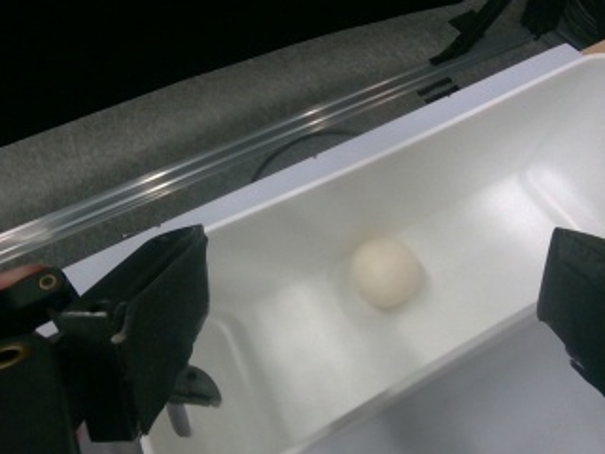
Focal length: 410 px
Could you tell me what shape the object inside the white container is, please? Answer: It is round, like a ball.
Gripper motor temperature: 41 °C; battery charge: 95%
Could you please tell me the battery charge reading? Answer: 95%
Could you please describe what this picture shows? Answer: A pale round object sits in a long white container, with dark gripper fingers on either side of the view and a grey surface behind.
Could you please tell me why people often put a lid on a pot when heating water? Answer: A lid keeps heat and steam in, so the water boils sooner.
What depth does the camera see the ball at pixel x=386, y=273 at? (Unit: millimeters) Answer: approximately 253 millimetres
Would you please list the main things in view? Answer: Gripper fingers, white container, pale round object, clear strip
Tell which is farther away: the white bin at pixel x=537, y=142 or the surface at x=571, y=333. Answer: the white bin at pixel x=537, y=142
